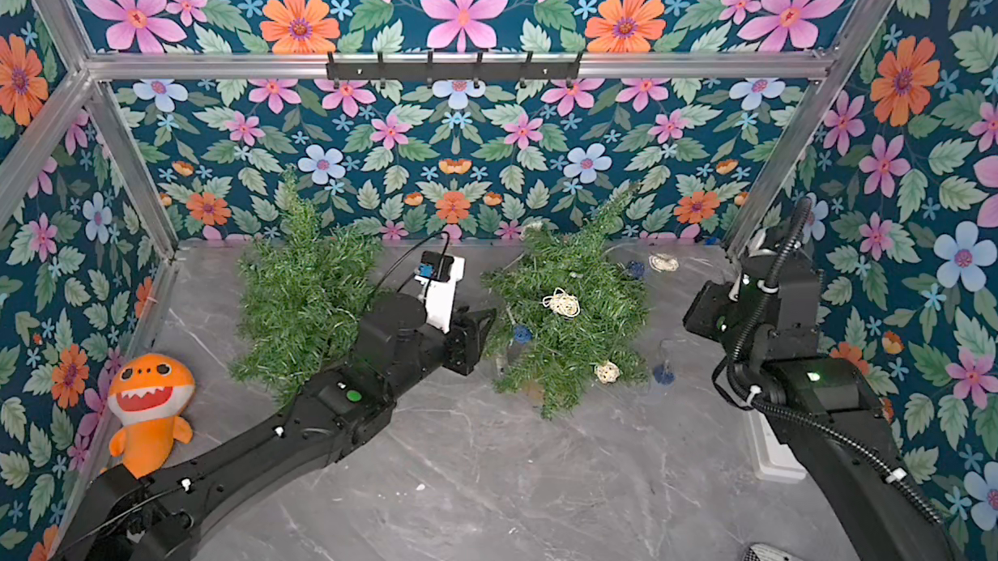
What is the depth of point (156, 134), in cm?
106.5
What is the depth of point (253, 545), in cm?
85.5
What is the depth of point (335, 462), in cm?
59.7
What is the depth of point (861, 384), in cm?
51.4
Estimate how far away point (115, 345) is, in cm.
108.5
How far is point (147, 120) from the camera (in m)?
1.041
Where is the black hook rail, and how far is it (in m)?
(430, 71), 0.929 m
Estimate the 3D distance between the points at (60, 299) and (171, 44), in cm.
43.5
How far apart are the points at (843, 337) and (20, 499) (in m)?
1.279
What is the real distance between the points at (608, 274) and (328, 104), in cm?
57.4
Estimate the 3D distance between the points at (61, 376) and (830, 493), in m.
1.006
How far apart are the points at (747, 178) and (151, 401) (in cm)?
113.7
